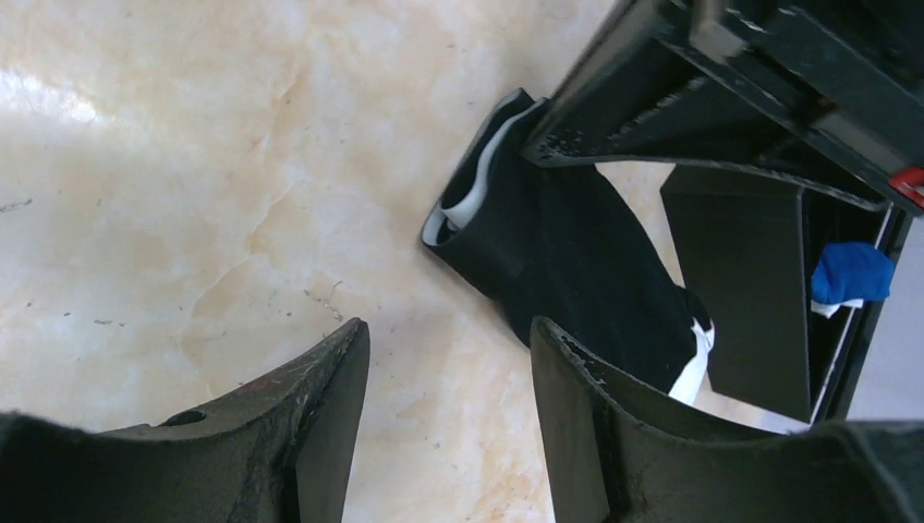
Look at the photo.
distance gripper fingertips→the rigid black divided box at pixel (755, 226)? No need to be exact. Spell it out.
Twenty-two centimetres.
